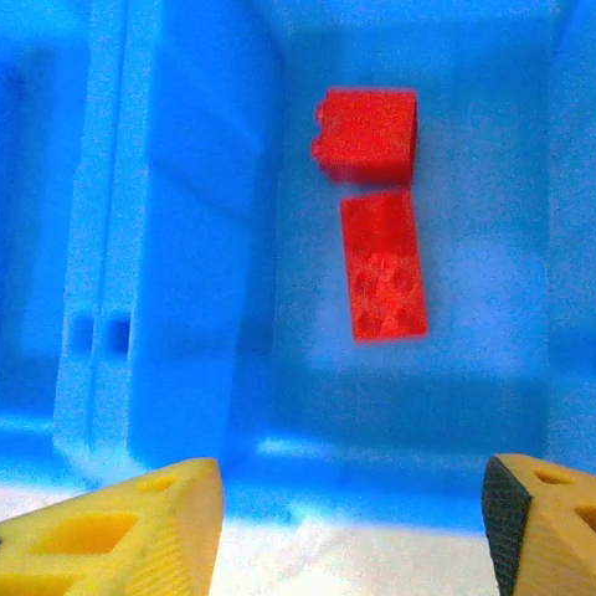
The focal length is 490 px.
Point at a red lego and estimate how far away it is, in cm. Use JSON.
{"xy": [364, 145], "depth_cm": 20.5}
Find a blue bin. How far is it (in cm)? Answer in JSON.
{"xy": [570, 189], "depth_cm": 19.1}
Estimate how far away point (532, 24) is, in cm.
22.7
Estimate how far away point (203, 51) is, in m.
0.162
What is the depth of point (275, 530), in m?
0.229
